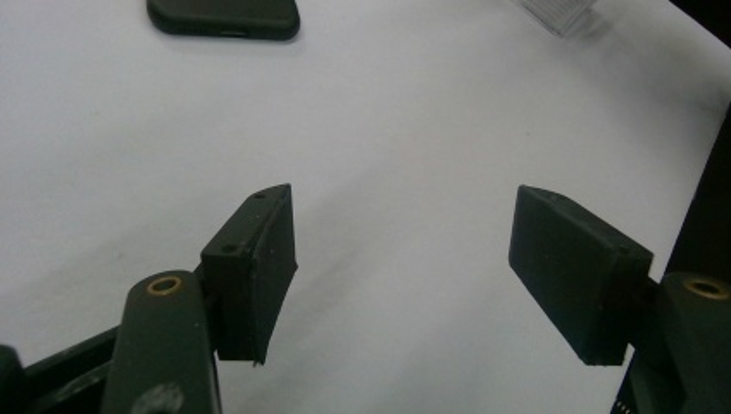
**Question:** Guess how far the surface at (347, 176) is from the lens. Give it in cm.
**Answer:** 18.4 centimetres

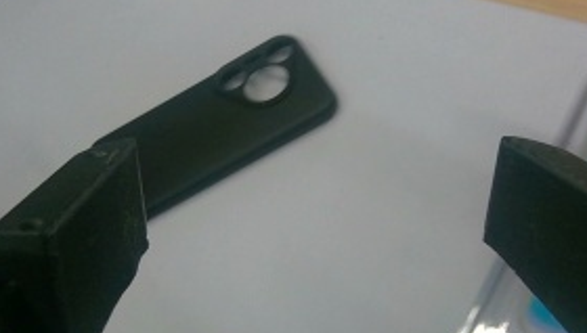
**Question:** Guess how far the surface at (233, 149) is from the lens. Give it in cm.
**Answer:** 27.5 centimetres

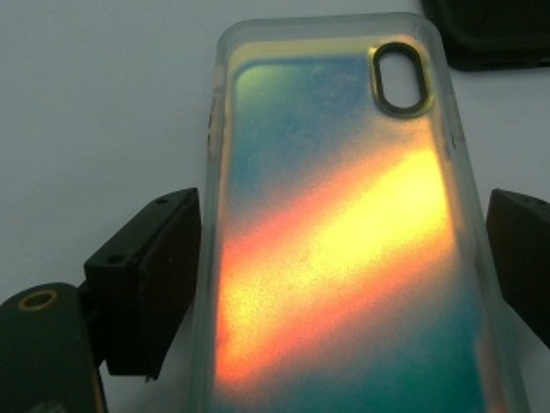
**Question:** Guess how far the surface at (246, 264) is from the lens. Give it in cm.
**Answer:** 8.5 centimetres

